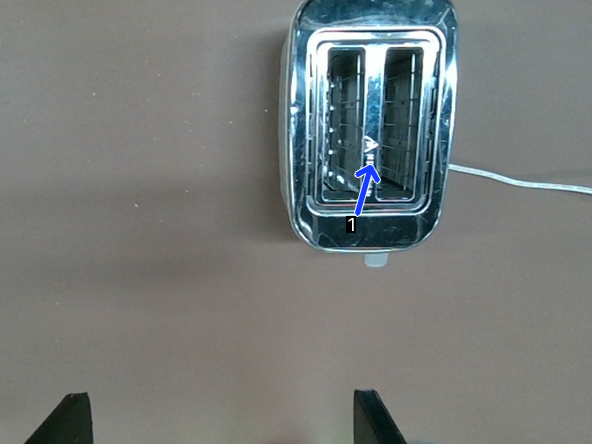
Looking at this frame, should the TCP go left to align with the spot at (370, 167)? No
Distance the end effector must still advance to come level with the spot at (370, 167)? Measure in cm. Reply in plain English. 27 centimetres ahead.
